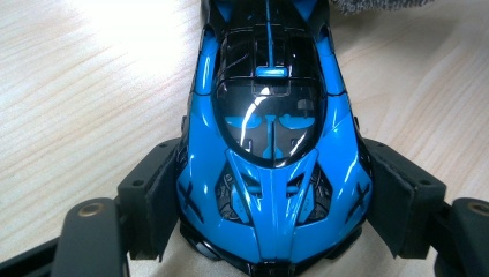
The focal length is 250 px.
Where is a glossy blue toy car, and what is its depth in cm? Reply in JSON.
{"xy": [273, 172], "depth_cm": 7.5}
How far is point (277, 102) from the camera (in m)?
0.082
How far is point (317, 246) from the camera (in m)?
0.069
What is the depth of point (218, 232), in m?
0.071
